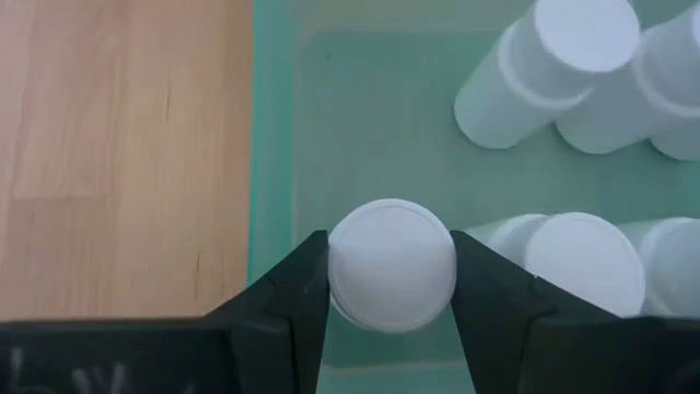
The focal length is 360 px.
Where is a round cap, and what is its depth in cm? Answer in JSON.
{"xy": [392, 256], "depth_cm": 9.3}
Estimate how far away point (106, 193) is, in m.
0.16
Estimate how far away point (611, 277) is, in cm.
9.6
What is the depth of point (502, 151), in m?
0.18
